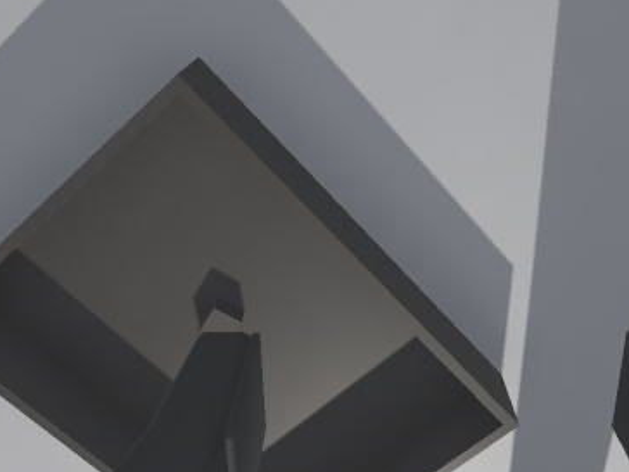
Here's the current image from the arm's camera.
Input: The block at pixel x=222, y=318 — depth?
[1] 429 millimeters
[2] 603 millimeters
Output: [1] 429 millimeters
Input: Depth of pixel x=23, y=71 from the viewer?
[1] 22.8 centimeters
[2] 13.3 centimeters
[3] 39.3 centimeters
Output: [3] 39.3 centimeters
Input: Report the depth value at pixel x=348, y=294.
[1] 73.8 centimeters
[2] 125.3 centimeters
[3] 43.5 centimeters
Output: [3] 43.5 centimeters
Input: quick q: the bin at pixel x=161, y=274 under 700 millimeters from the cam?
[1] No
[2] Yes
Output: [2] Yes
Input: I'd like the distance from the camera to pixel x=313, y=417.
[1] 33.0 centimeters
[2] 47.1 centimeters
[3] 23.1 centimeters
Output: [2] 47.1 centimeters
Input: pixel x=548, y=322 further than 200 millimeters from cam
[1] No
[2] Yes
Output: [2] Yes
